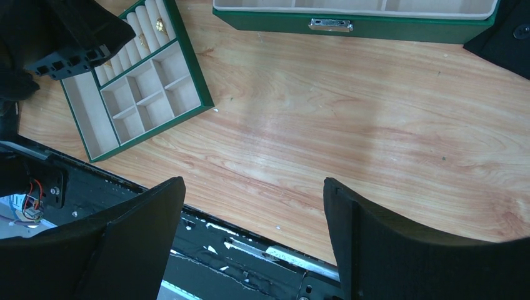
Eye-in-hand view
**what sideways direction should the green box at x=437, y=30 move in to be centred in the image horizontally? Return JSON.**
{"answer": "left"}

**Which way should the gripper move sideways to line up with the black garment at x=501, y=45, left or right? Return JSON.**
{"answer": "right"}

